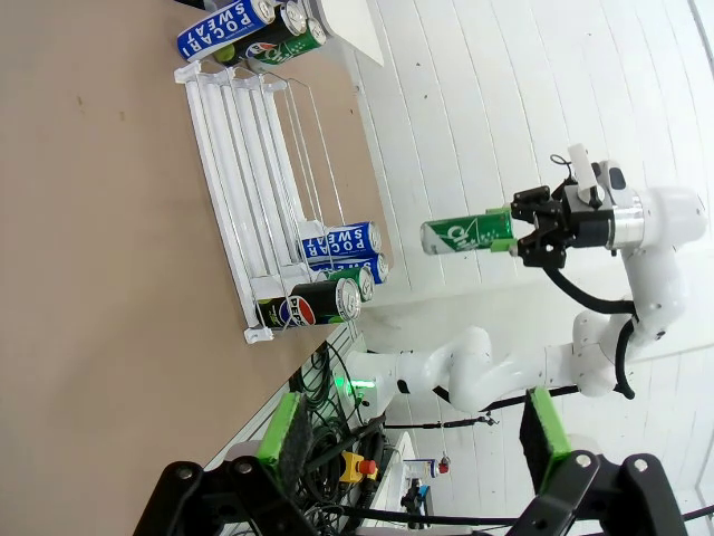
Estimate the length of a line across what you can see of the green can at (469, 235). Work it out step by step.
Real size: about 13.0 cm
Endpoints: (422, 244), (512, 227)
Size in pixels = sqrt((512 - 422)^2 + (244 - 227)^2) = 92 px
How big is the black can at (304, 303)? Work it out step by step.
Real size: about 13.6 cm
Endpoints: (258, 308), (359, 299)
Size in pixels = sqrt((359 - 258)^2 + (308 - 299)^2) = 101 px
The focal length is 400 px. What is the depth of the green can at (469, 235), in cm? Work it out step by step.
Depth = focal length * real size / size in pixels = 400 * 13.0 / 92 = 56.5 cm
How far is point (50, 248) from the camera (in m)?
0.29
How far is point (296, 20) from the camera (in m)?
0.49
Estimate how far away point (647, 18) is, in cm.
134.7
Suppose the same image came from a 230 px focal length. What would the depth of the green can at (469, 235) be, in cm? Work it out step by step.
Depth = focal length * real size / size in pixels = 230 * 13.0 / 92 = 32.5 cm
